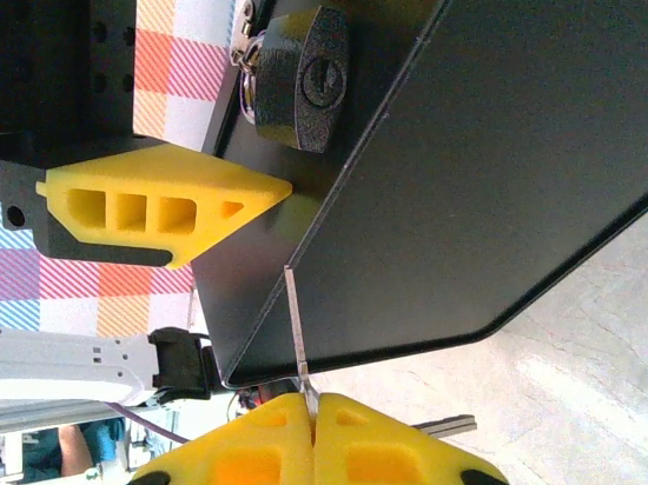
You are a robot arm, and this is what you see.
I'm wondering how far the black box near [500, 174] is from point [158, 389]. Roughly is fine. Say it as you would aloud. forty-four centimetres
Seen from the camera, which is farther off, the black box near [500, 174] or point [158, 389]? point [158, 389]
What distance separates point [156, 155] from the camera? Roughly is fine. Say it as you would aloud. fifteen centimetres
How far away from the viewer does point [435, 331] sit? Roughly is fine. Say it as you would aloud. twenty-four centimetres
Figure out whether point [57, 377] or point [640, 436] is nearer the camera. point [640, 436]
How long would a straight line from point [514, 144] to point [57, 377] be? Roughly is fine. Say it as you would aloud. forty-four centimetres
